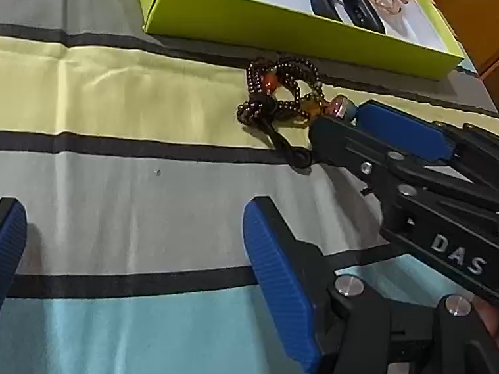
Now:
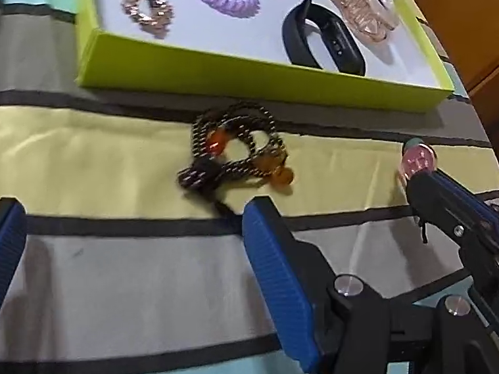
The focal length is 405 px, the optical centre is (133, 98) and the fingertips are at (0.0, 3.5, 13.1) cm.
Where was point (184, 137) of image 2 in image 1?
[239, 79]
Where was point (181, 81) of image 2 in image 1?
[235, 32]
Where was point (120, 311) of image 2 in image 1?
[197, 228]
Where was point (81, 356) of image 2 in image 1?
[164, 269]
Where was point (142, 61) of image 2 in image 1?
[205, 9]
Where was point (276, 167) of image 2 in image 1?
[317, 112]
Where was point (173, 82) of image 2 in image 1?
[228, 32]
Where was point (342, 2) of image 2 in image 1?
out of view
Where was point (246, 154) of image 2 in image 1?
[293, 97]
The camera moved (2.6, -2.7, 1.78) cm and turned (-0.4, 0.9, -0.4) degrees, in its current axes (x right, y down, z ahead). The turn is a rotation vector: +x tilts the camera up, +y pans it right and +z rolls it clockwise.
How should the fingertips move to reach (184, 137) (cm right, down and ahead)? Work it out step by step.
Match in image 1: (239, 79)
Lens distortion: small
Corrected for the turn = (239, 79) rotated by (0.4, -0.9, 0.4) degrees = (232, 77)
Shift in y = 77 - 137 = -60 px
Pixels from centre = 77 - 98 = -21 px
Depth = (focal length * move down - pixels from centre * move ahead) / shift = (405 * (-2.7) - (-21) * 1.78) / (-60) = (-1093.5 - (-37.38)) / (-60) = -1056.12 / (-60) = 17.6 cm
Right of the camera = (x - centre x) * depth / focal length = (184 - 133) * 17.6 / 405 = 2.2 cm
Down from the camera = (y - centre y) * depth / focal length = (137 - 98) * 17.6 / 405 = 1.7 cm
From the fingertips = (right, down, depth) - fingertips = (2.2, 1.7, 17.6) - (0.0, 3.5, 13.1) = (2.2, -1.8, 4.5) cm
If I closed now, would that point be between the fingertips? no
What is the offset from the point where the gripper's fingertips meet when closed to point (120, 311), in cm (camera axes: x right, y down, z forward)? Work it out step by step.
Match in image 1: (197, 228)
Lens distortion: too large to triangulate
Depth ≈ 12.7 cm
Right of the camera ≈ -0.4 cm
Down from the camera ≈ 7.4 cm
From the fingertips = (right, down, depth) - fingertips = (-0.4, 7.4, 12.7) - (0.0, 3.5, 13.1) = (-0.4, 3.9, -0.4) cm
If I closed now, would that point be between the fingertips? no
